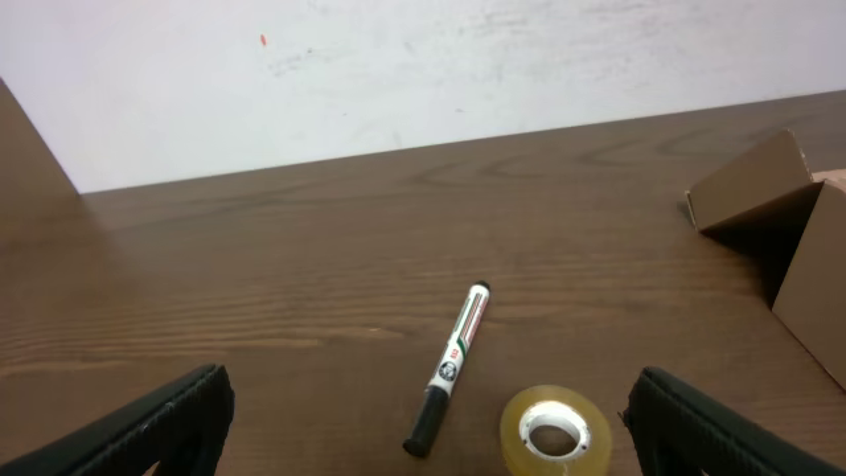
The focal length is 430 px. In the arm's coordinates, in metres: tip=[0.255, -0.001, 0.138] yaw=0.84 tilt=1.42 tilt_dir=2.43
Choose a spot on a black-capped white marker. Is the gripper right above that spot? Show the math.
Black-capped white marker: pixel (450, 368)
Spot straight below the gripper: below the image
Error right in the image ≈ -0.004 m
Error up in the image ≈ 0.116 m
Image right, in the arm's axes = (cos(yaw), sin(yaw)) = (cos(0.84), sin(0.84)) = (0.667, 0.745)
Image up, in the arm's axes = (-sin(yaw), cos(yaw)) = (-0.745, 0.667)
Move = error right · image right + error up · image up = -0.004 · (0.667, 0.745) + 0.116 · (-0.745, 0.667) = (-0.089, 0.074) m
Target = tip + move = (0.255, -0.001) + (-0.089, 0.074) = (0.166, 0.073) m
Length of the move = √((-0.089)² + 0.074²) = 0.116 m
Lined up (within 0.02 m)? 0.116 ≥ 0.02, so no
